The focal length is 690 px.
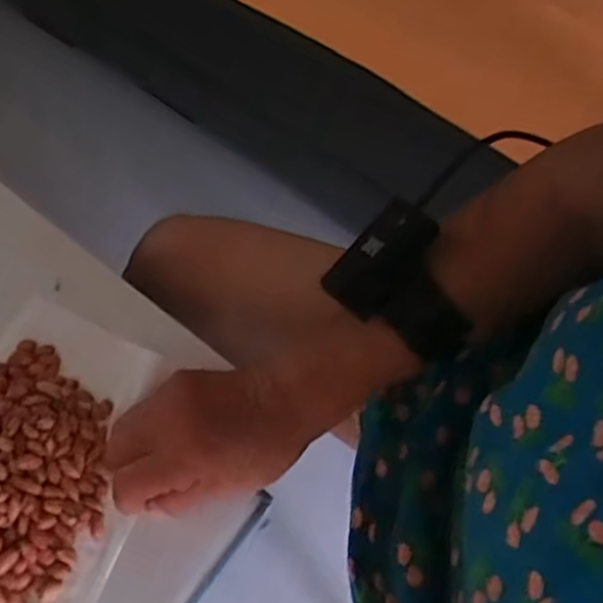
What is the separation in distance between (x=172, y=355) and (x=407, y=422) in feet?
0.541

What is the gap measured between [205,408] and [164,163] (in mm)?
837

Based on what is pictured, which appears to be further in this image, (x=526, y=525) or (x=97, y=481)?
(x=97, y=481)

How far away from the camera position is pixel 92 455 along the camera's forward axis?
0.443 m

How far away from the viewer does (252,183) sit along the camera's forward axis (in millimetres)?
1144

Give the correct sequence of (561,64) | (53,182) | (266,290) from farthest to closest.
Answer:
(53,182)
(561,64)
(266,290)

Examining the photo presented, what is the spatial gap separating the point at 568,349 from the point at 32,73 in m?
1.068

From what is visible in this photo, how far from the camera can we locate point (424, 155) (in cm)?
77.1

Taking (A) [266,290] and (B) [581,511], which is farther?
(A) [266,290]

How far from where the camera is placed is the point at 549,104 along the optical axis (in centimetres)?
86.5

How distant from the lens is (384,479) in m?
0.502

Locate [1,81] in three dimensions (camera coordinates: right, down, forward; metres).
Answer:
(-0.532, -0.389, 1.149)

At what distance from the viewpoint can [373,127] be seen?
0.774m

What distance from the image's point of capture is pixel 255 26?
760mm

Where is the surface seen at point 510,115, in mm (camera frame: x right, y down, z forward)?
(267, -240, 886)

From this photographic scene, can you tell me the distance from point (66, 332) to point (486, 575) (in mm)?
297

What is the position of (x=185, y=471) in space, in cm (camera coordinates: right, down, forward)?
(-6.6, 9.3, 40.0)

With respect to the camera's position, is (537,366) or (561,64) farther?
(561,64)

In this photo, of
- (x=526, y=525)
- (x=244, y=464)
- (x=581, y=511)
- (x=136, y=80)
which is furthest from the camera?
(x=136, y=80)

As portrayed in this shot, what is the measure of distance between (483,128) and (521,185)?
0.537 metres

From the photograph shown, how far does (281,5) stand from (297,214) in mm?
371

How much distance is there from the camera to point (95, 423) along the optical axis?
1.482ft

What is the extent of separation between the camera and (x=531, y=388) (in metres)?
0.349
